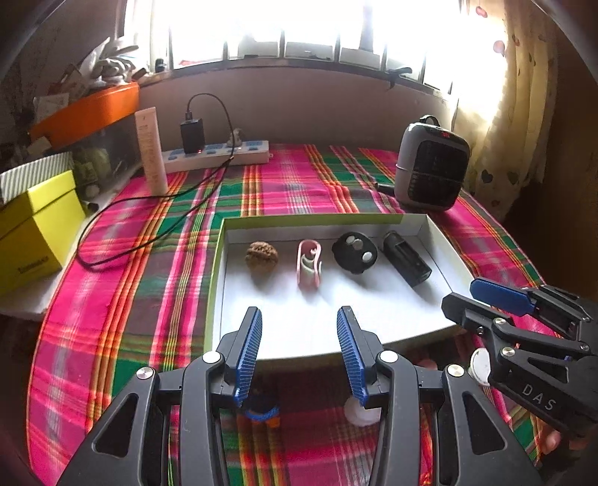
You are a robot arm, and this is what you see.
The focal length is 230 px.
Between the spot at pixel (238, 73) and the spot at pixel (333, 222), the one closer to the camera is the spot at pixel (333, 222).
Relative to the camera, the spot at pixel (350, 181) sits at a depth of 0.380m.
The range from the camera to the spot at pixel (362, 161) is 0.463m.
In camera coordinates, the spot at pixel (289, 381) has a depth of 0.151m.
Between the spot at pixel (289, 381) and the spot at pixel (362, 161), the distance is 0.454m.
Straight-line distance, the spot at pixel (116, 189) to the spot at pixel (317, 416): 0.512m.
Comparing how far the spot at pixel (317, 416) and the spot at pixel (116, 189) are from the camera, the farther is the spot at pixel (116, 189).
